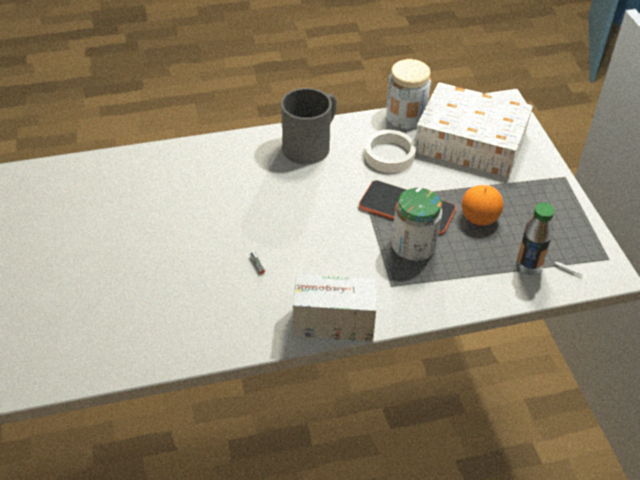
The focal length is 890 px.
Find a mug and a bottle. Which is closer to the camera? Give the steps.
Mug: pixel (307, 132), depth ≈ 158.3 cm
Bottle: pixel (536, 240), depth ≈ 140.1 cm
Compare the depths: 140.1 < 158.3
Closer: bottle
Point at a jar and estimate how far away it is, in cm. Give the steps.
Pixel: (407, 93)
Edge pixels: (405, 128), (412, 60)
Apparent size = √((412 - 405)² + (128 - 60)²) = 68 px
Real size ≈ 12.9 cm
Distance from the camera = focal length · real size / apparent size = 890 · 12.9 / 68 = 168.8 cm
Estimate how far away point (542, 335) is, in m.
2.341
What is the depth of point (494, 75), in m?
3.123
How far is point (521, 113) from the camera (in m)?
1.646
